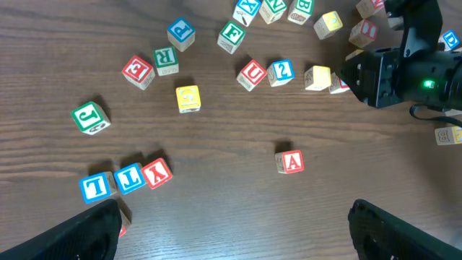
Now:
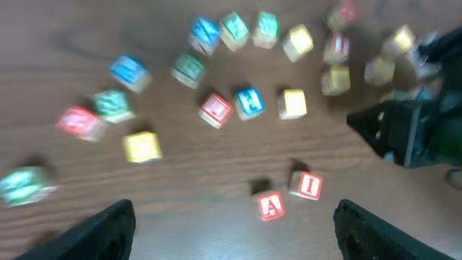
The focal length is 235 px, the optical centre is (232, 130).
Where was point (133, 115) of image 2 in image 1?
[178, 71]
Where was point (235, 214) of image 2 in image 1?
[259, 167]
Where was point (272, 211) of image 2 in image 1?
[293, 166]
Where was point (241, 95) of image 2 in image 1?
[275, 64]
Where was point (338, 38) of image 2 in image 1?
[366, 23]
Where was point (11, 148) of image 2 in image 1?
[76, 87]
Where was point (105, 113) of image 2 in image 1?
[158, 66]
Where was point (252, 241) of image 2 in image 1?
[272, 192]
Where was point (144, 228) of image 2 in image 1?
[181, 169]
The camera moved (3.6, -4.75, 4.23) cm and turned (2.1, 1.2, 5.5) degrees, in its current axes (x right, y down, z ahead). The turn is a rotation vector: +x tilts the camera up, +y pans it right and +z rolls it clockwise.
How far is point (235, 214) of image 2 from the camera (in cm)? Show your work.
In image 1: (259, 167)
Lens distortion: small
With the camera's turn undone = (259, 167) rotated by (-2.1, -1.2, -5.5) degrees = (258, 173)
Shift in y = 173 − 214 = -41 px
Pixels from centre = 173 − 130 = 43 px
Depth = (focal length × move down − pixels from centre × move ahead) ÷ shift = (235 × (-4.75) − 43 × 4.23) ÷ (-41) = (-1116.25 − 181.89) ÷ (-41) = -1298.14 ÷ (-41) = 31.7 cm
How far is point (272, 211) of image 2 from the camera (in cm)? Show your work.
In image 1: (293, 166)
Lens distortion: small
With the camera's turn undone = (293, 166) rotated by (-2.1, -1.2, -5.5) degrees = (292, 169)
Shift in y = 169 − 211 = -42 px
Pixels from centre = 169 − 130 = 39 px
Depth = (focal length × move down − pixels from centre × move ahead) ÷ shift = (235 × (-4.75) − 39 × 4.23) ÷ (-42) = (-1116.25 − 164.97) ÷ (-42) = -1281.22 ÷ (-42) = 30.5 cm
